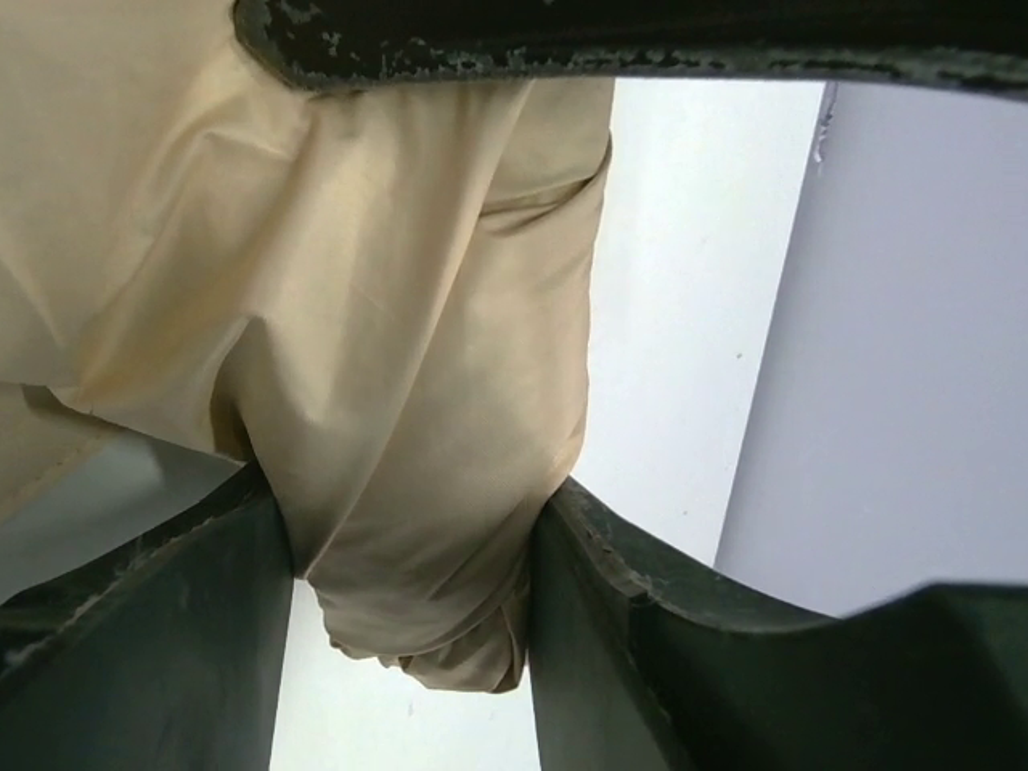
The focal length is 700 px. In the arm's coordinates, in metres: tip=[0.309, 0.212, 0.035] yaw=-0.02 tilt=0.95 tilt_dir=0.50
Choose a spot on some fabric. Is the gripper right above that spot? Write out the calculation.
Fabric: at (275, 265)
Spot straight below the gripper: (322, 427)
Offset right in the picture ≈ -0.038 m
Offset up in the picture ≈ 0.055 m
Picture right, in the arm's axes = (cos(yaw), sin(yaw)) = (cos(-0.02), sin(-0.02)) = (1.000, -0.020)
Picture up, in the arm's axes = (-sin(yaw), cos(yaw)) = (0.020, 1.000)
Move = offset right * picture right + offset up * picture up = -0.038 * (1.000, -0.020) + 0.055 * (0.020, 1.000) = (-0.037, 0.056) m
Goal = tip + move = (0.309, 0.212) + (-0.037, 0.056) = (0.272, 0.268) m
Length of the move = sqrt((-0.037)^2 + 0.056^2) = 0.067 m
Lined up (within 0.02 m)? 0.067 >= 0.02, so no
